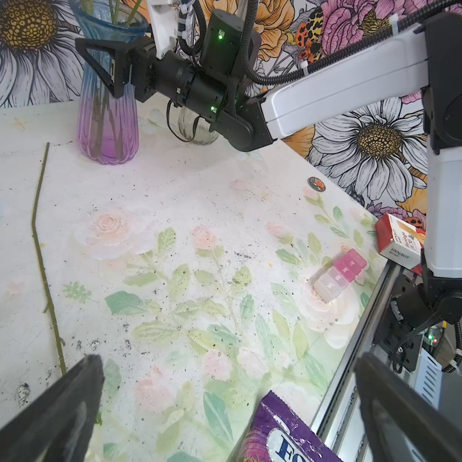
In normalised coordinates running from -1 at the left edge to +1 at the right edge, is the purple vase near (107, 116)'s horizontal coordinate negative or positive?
Negative

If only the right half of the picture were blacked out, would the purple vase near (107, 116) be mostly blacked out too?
No

